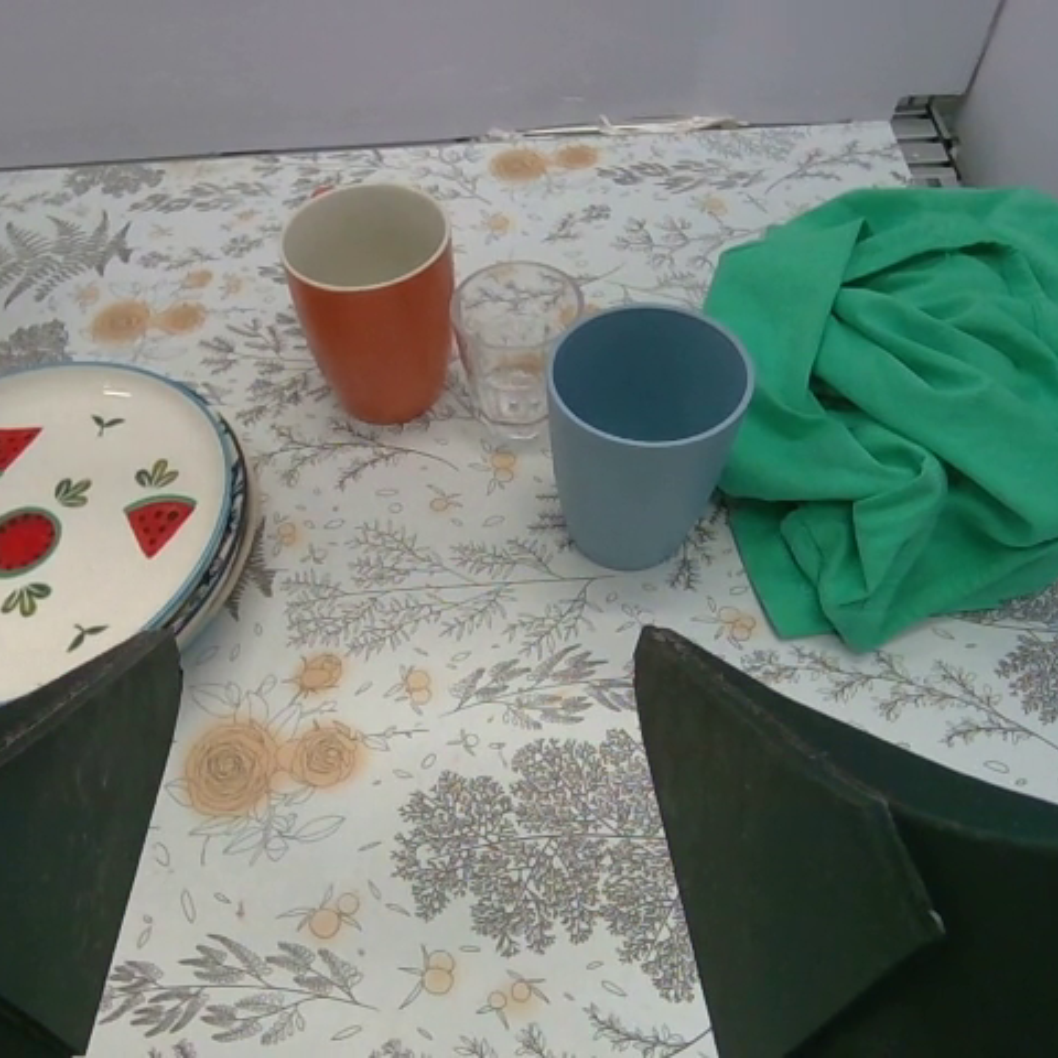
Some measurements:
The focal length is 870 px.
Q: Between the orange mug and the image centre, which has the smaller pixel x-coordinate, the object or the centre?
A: The object
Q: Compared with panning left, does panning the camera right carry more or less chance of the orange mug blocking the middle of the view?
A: Less
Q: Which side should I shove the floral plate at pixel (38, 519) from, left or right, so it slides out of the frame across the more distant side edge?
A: Left
